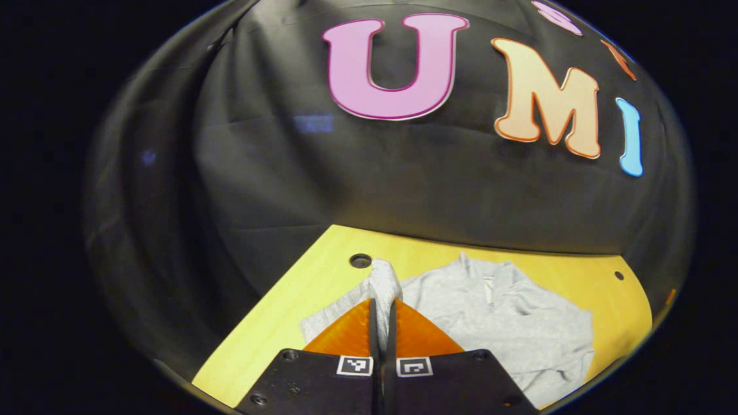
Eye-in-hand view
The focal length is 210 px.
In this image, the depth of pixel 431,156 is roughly 43.0 centimetres.
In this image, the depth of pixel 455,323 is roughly 26.5 centimetres.
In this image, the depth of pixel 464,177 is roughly 43.4 centimetres.
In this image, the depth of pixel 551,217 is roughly 37.9 centimetres.
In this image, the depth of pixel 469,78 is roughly 31.7 centimetres.
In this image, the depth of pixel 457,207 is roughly 47.0 centimetres.
